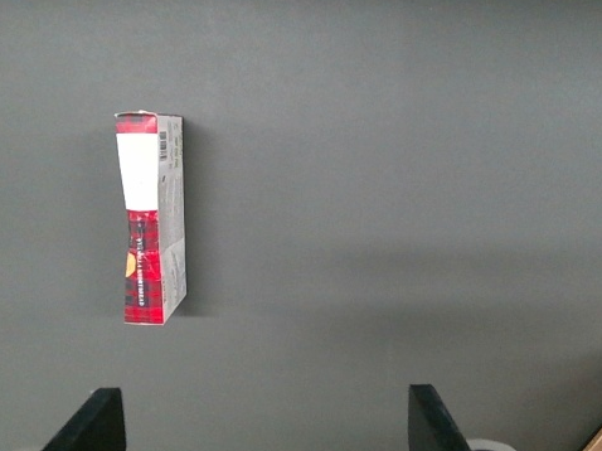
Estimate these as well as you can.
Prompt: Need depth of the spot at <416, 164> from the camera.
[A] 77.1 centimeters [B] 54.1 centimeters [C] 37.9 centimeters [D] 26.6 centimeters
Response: B

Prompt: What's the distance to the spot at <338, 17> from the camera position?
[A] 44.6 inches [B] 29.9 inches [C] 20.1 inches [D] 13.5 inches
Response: C

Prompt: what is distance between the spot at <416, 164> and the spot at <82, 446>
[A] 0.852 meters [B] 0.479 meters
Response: B

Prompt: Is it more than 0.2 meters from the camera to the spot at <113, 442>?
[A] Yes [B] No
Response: B

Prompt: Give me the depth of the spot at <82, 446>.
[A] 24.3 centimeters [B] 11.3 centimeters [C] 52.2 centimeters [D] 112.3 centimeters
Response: B

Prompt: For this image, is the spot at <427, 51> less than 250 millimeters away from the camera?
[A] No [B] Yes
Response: A

